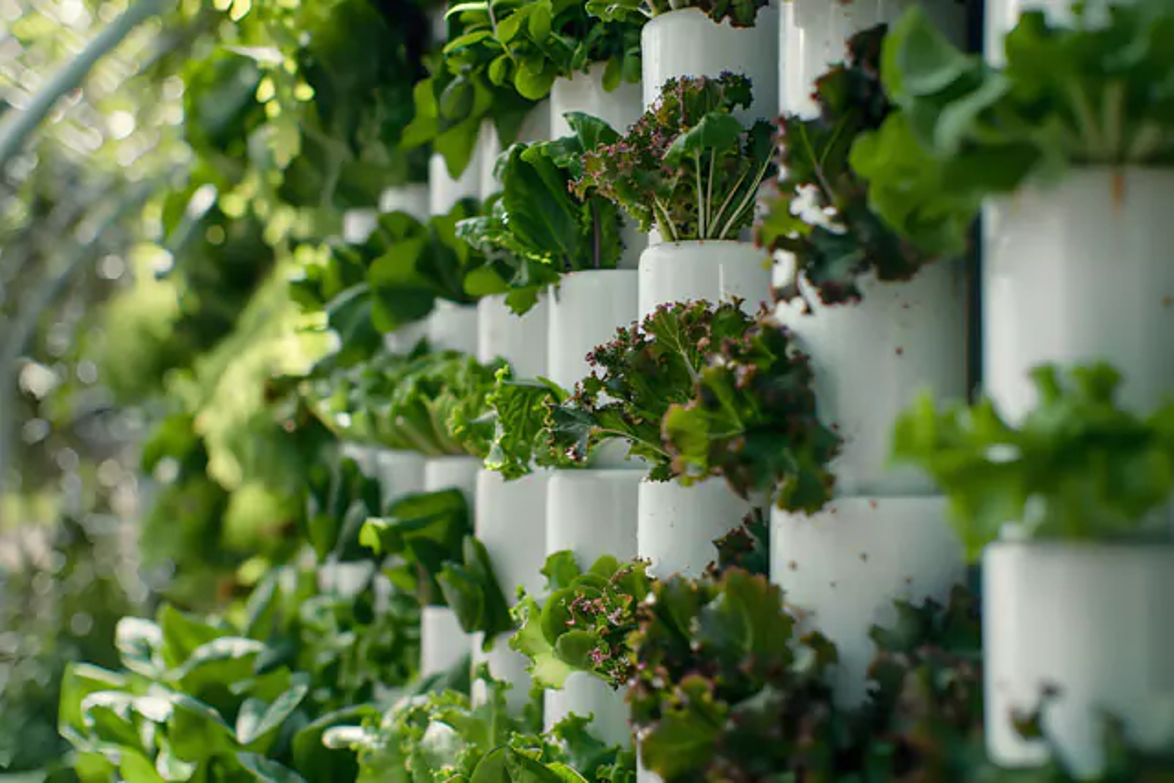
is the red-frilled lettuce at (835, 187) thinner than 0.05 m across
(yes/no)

No.

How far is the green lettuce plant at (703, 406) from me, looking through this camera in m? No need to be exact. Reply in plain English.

Seen from the camera, the green lettuce plant at (703, 406) lies at a depth of 1.4 m.

